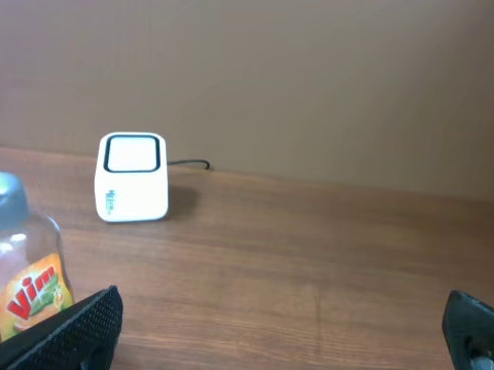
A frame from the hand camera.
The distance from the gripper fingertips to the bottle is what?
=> about 19.5 cm
